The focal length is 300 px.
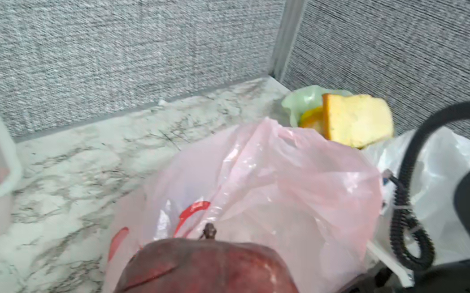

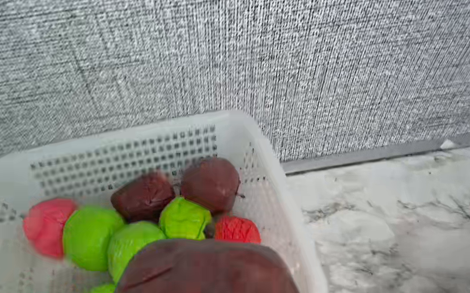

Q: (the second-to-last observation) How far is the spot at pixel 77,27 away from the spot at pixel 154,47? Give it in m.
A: Around 0.165 m
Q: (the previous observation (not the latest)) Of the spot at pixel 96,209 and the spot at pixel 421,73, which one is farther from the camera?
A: The spot at pixel 421,73
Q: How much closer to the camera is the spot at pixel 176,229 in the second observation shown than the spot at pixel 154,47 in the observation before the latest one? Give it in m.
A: 0.327 m
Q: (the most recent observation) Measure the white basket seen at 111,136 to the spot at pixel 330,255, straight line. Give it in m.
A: Around 0.313 m
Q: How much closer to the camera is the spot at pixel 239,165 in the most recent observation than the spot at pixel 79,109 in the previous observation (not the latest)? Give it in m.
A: 0.182 m
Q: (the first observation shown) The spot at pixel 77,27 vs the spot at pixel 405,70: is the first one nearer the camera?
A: Yep
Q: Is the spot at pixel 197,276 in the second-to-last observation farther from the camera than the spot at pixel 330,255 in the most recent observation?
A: Nope
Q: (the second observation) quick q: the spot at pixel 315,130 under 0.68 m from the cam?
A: Yep
